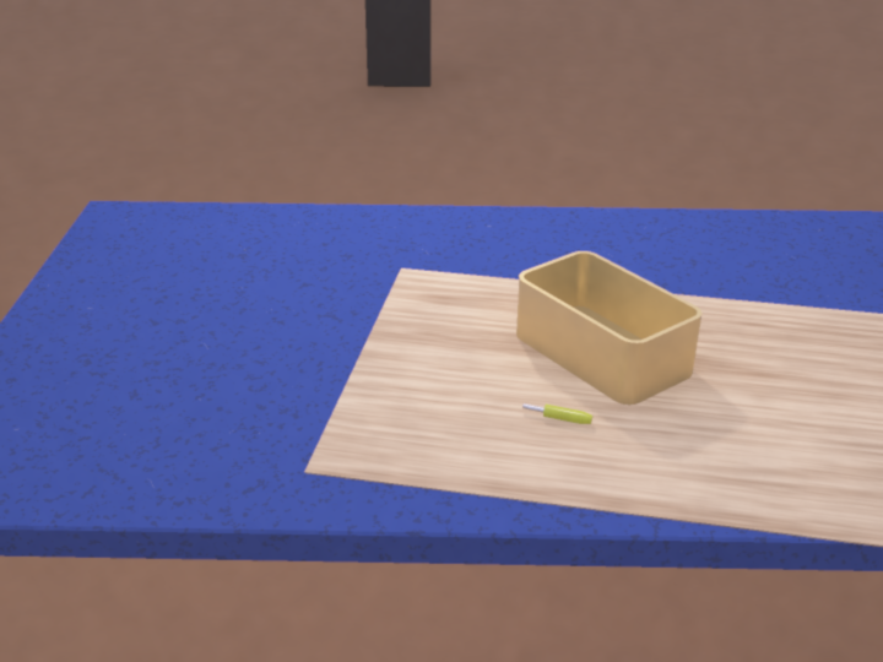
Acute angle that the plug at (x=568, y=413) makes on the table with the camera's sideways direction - 19 deg
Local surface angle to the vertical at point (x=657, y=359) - 0 deg
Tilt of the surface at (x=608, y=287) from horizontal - 90 deg
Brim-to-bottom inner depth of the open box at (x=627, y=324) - 5.5 cm
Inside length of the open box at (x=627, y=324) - 13.7 cm
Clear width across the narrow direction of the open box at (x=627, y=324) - 7.9 cm
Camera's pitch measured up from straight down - 59 deg
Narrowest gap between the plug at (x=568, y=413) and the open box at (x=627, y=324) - 3.6 cm
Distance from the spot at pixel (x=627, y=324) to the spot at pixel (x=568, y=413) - 15.0 cm
